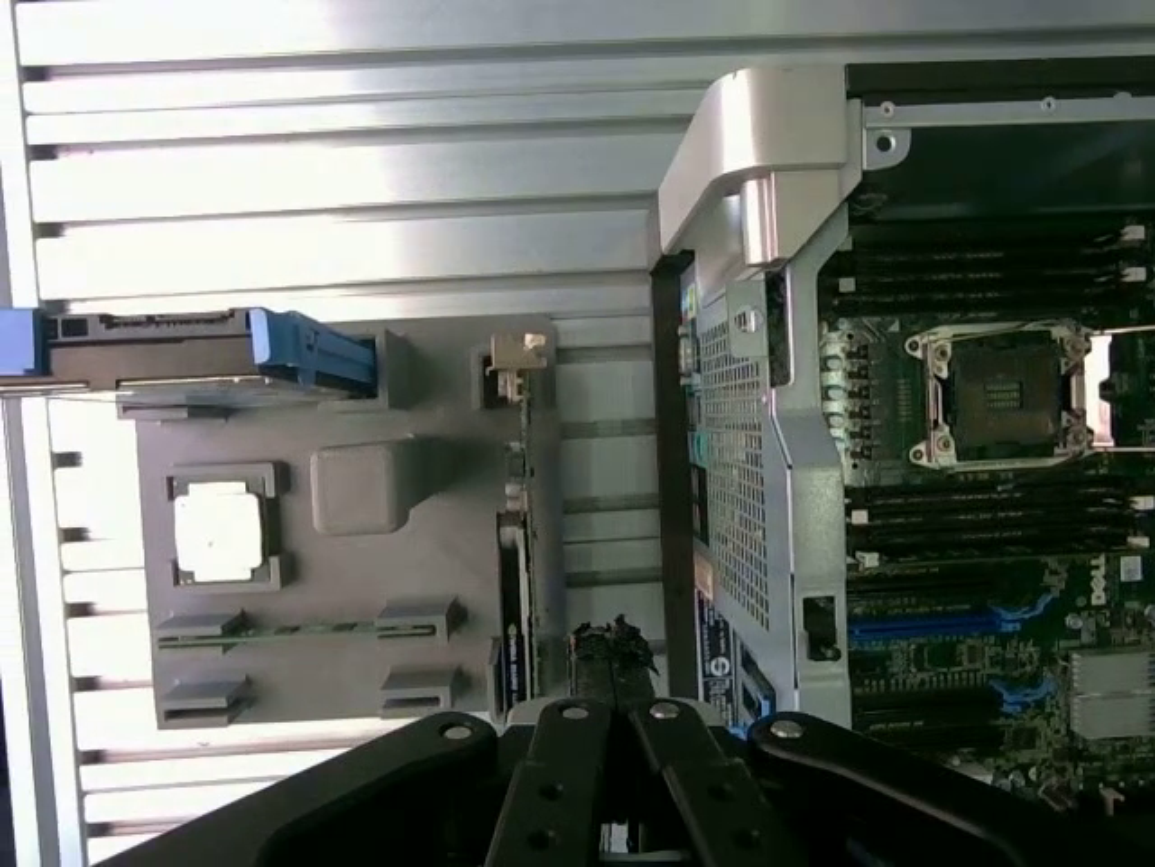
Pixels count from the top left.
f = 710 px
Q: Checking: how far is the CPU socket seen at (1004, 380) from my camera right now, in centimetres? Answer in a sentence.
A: The CPU socket seen at (1004, 380) appears at a camera distance of 36.2 centimetres.
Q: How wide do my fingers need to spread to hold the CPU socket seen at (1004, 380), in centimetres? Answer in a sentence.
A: Width-wise, the CPU socket seen at (1004, 380) comes in at 8.0 centimetres.
